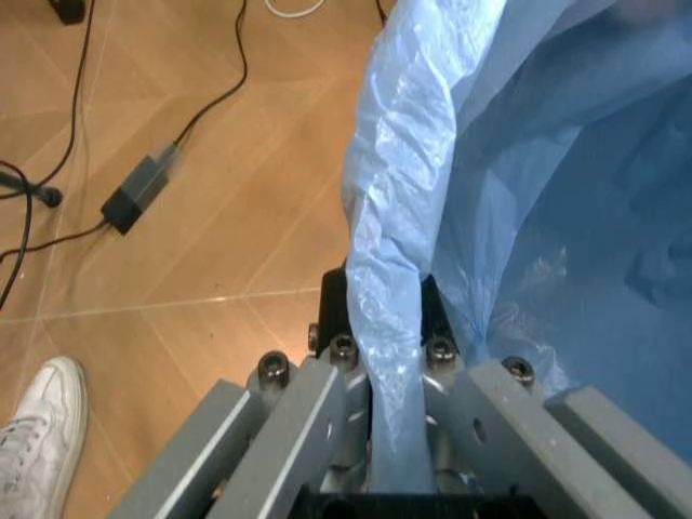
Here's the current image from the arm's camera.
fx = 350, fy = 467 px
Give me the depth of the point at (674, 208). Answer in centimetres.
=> Approximately 17.8 centimetres.
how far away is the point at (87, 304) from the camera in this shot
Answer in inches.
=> About 25.6 inches.
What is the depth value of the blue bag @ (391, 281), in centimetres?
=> It's 9.3 centimetres away.
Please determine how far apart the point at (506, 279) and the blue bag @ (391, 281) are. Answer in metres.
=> It comes to 0.161 metres.
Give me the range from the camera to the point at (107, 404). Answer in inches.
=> The depth is 23.2 inches.
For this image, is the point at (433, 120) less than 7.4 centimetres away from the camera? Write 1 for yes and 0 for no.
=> 0
